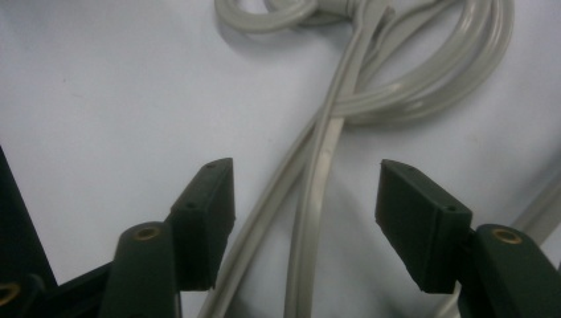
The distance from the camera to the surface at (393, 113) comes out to 13.3 cm.
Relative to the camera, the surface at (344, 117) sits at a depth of 13.4 cm.
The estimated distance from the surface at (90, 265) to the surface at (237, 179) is 8.1 cm.
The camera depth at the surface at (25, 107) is 16.6 cm.
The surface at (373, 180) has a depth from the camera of 13.3 cm.
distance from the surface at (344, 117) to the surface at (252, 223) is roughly 6.4 cm
